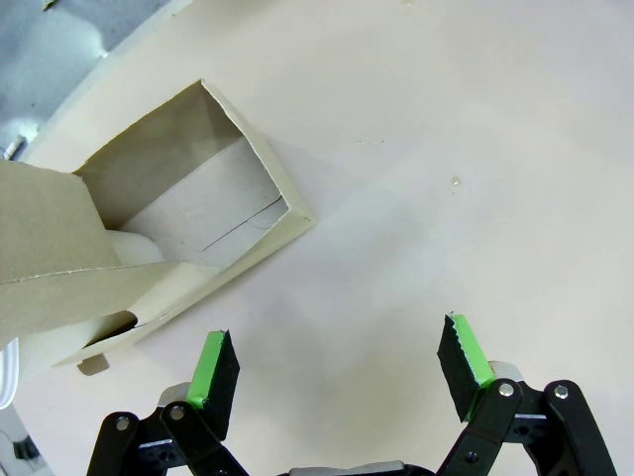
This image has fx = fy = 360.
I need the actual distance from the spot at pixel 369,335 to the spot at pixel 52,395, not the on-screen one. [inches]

about 12.8 inches

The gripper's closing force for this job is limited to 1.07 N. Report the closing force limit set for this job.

The closing force limit is 1.07 N.

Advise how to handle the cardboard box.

Grip a wall gently to avoid crushing it.

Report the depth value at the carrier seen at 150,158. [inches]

about 8.0 inches

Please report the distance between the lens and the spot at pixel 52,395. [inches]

about 10.8 inches

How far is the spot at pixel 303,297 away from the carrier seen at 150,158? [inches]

about 5.4 inches

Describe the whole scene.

An open cardboard box with a flap sits on the left side of a pale surface, with something white and rounded partly visible inside it. Two black gripper fingers with green pads reach in from the bottom edge, spread apart. The rest of the surface is mostly bare apart from a few small specks.

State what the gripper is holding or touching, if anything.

Nothing; the jaws are open and empty.

